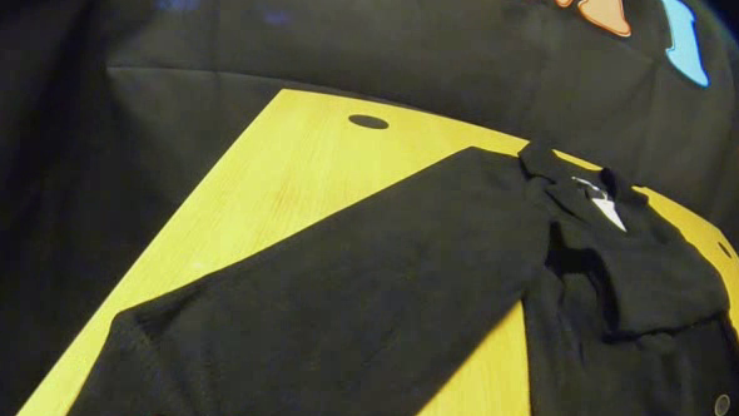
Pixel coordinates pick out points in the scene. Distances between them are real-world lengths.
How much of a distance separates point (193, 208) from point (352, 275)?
0.419 feet

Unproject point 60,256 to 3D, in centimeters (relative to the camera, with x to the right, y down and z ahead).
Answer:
(-53.4, 8.5, 53.7)

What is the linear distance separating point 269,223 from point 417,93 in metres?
0.603

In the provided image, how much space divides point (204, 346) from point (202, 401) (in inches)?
1.33

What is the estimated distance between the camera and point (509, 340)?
0.219m

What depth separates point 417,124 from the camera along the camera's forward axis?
567 millimetres

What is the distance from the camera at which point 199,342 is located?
0.518ft

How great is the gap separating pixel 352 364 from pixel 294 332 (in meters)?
0.033

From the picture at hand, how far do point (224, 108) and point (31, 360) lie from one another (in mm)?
658

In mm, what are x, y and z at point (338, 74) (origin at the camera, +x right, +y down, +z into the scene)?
(-39, -297, 756)

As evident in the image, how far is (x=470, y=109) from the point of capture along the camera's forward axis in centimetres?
78.4

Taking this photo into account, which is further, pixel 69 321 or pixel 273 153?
pixel 69 321

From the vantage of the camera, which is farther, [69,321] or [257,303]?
[69,321]

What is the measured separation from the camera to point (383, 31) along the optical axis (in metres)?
0.718

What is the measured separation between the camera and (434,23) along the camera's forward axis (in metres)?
0.704

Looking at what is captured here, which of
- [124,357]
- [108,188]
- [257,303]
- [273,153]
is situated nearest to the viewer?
[124,357]

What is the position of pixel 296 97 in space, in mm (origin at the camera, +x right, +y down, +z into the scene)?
(-100, -196, 594)

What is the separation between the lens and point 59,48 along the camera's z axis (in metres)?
0.440

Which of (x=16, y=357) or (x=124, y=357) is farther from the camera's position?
(x=16, y=357)

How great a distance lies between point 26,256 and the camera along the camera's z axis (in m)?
0.409

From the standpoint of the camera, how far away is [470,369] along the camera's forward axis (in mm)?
192

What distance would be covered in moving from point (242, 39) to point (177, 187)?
1.349ft

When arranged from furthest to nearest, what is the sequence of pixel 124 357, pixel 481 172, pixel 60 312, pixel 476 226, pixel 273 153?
pixel 60 312 → pixel 481 172 → pixel 273 153 → pixel 476 226 → pixel 124 357
